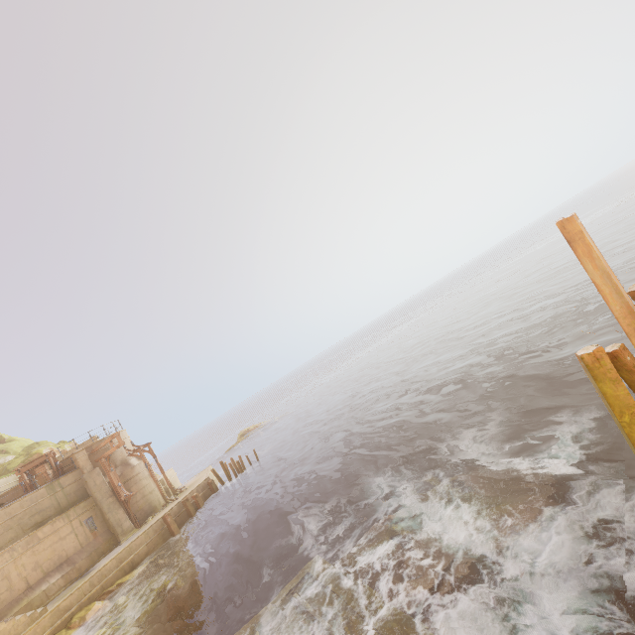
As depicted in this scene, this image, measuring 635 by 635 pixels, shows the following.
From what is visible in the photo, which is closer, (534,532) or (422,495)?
(534,532)

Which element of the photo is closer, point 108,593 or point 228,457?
point 108,593

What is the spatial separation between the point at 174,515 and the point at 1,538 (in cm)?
916

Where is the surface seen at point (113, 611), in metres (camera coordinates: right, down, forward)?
(-11.05, 15.94, 17.20)

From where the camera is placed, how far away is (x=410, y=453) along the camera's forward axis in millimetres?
15055

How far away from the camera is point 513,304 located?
32.9 meters

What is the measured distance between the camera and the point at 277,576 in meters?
12.0

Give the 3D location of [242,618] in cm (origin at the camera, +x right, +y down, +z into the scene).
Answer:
(-257, 1032, 1088)

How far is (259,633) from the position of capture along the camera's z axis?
27.7ft

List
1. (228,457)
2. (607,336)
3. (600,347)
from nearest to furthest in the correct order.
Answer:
(600,347), (607,336), (228,457)

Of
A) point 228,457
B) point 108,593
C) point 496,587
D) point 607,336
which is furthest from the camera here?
point 228,457

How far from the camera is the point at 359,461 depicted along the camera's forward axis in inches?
696

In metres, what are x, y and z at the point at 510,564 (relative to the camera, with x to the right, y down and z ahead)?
(3.97, 5.07, 6.53)

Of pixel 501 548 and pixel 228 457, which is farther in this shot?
pixel 228 457

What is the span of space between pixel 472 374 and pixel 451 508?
12.7 m

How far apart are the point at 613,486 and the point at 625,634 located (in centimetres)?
341

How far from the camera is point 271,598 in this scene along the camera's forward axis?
10984mm

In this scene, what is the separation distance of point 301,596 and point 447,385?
15.5 metres

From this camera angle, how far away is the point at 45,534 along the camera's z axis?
63.2ft

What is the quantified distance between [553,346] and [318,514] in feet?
48.7

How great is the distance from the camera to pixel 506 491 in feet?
28.5

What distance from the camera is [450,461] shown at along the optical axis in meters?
12.4

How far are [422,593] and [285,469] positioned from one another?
19362 millimetres
